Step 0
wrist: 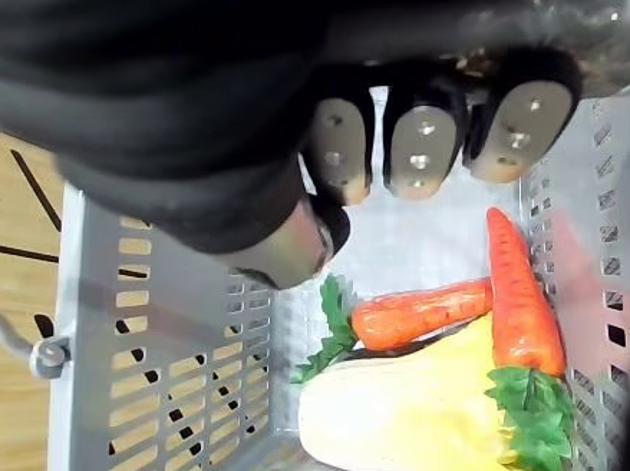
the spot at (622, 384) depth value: 0.141 metres
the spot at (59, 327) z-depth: 0.192 metres
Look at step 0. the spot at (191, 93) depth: 0.051 metres
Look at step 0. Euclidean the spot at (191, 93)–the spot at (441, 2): 0.045 metres
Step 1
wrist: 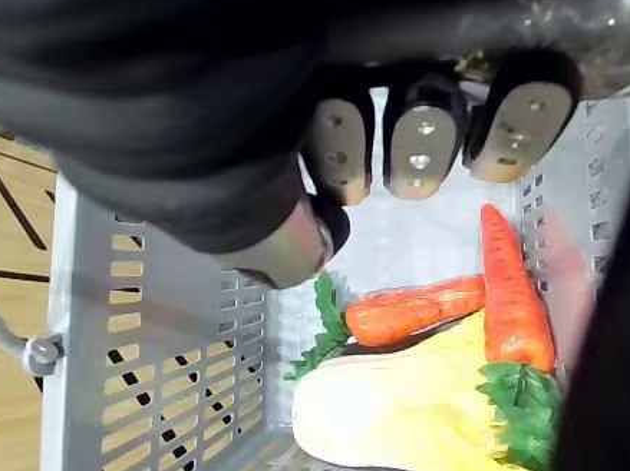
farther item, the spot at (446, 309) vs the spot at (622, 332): the spot at (446, 309)
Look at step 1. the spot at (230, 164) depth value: 0.061 metres
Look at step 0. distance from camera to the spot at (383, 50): 0.072 metres
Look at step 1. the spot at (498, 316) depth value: 0.245 metres
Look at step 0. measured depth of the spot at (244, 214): 0.068 metres
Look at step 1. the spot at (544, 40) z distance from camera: 0.069 metres
